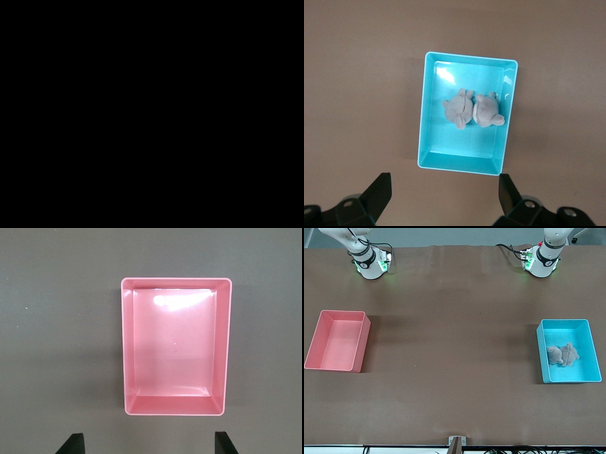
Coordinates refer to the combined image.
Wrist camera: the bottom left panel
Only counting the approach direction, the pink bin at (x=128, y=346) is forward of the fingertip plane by 39.7 cm.
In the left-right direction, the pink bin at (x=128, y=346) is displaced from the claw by 7.5 cm left.
